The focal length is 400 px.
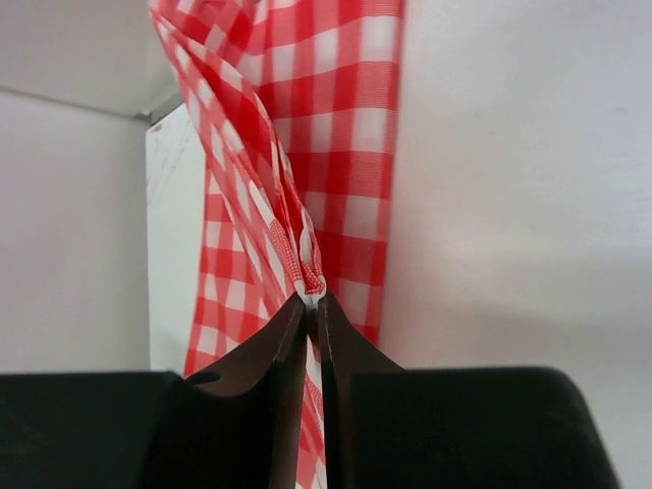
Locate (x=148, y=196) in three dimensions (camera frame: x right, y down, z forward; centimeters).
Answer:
(-29.7, -8.5, 66.2)

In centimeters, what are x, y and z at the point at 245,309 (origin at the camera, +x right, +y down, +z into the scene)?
(-7.9, 5.8, 38.3)

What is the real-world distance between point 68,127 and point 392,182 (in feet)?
2.066

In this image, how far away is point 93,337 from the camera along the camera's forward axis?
0.672m

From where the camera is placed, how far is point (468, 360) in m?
0.249

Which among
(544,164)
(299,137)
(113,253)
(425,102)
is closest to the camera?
(544,164)

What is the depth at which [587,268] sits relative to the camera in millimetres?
205

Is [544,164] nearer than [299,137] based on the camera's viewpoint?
Yes

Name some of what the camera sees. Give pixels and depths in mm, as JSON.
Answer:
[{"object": "cloth", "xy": [336, 122], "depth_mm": 293}]

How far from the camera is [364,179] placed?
0.281 meters

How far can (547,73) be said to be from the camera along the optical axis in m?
0.217

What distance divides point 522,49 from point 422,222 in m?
0.115

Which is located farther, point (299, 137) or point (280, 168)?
point (299, 137)

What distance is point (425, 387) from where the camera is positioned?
32mm

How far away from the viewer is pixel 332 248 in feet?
0.970

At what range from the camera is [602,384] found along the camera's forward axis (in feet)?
0.656

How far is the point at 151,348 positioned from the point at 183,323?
0.449 ft

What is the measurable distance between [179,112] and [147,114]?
0.179 meters
